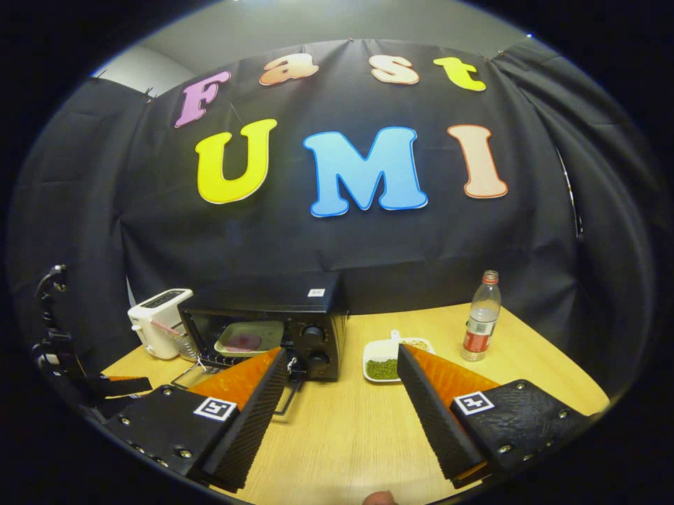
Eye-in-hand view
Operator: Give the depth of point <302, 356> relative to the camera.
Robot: The camera is separated from point <302, 356> by 371 millimeters.
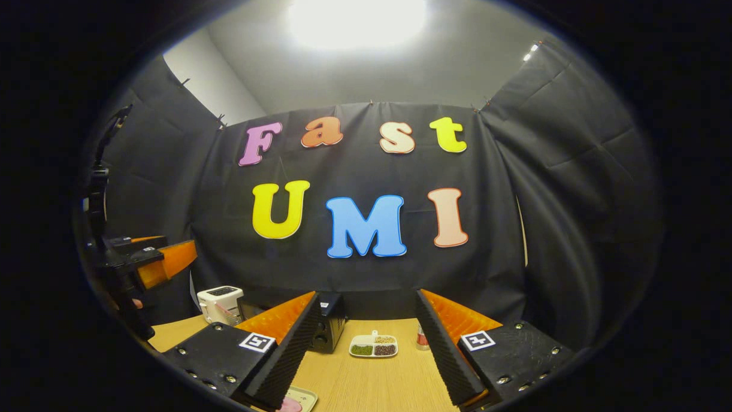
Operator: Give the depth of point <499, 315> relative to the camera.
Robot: The camera is separated from point <499, 315> by 605 millimeters.
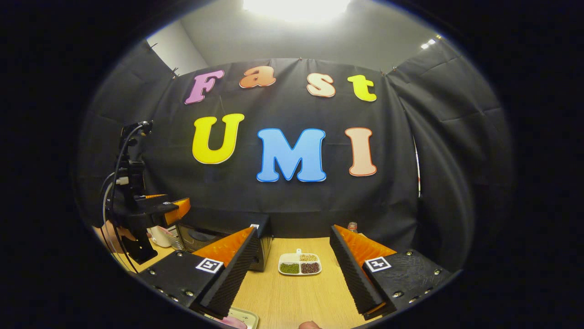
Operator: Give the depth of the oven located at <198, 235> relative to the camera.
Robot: The camera is separated from the oven located at <198, 235> by 357 millimeters.
